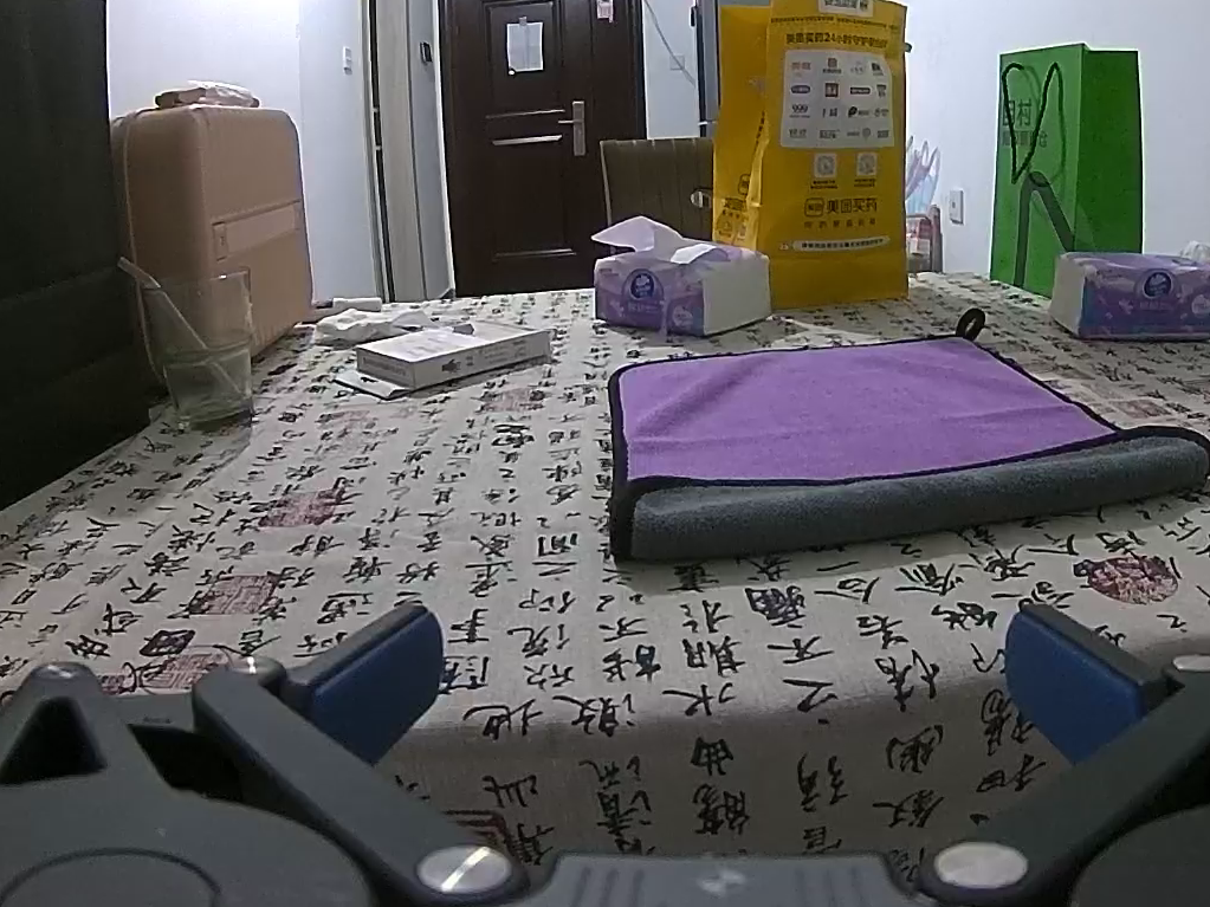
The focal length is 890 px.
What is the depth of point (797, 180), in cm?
80.8
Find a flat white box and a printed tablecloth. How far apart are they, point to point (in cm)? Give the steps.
Flat white box: at (453, 354), depth ≈ 63.9 cm
Printed tablecloth: at (495, 555), depth ≈ 37.1 cm
Gap across the image ≈ 14.4 cm
Depth gap = 63.9 - 37.1 = 26.8 cm
Total distance = √(gap across the image² + depth gap²) = √(14.4² + 26.8²) = 30.4 cm
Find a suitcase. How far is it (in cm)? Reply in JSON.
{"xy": [217, 212], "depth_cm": 61.3}
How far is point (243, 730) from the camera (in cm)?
7.3
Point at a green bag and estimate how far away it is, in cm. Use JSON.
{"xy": [1068, 164], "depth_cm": 83.5}
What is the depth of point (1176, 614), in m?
0.296
